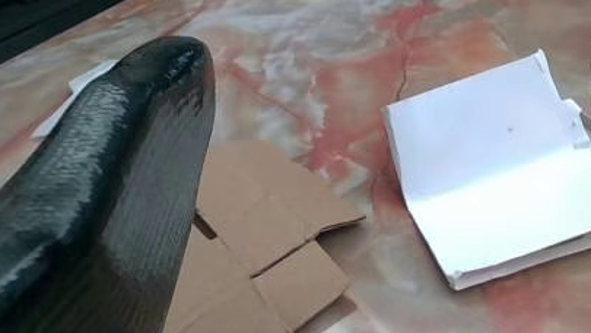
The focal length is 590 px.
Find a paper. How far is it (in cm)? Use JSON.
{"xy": [510, 189], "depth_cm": 26.4}
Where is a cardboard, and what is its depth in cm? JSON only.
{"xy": [257, 275], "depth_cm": 25.4}
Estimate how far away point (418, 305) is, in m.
0.23
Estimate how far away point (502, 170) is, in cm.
27.2
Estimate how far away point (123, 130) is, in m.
0.07
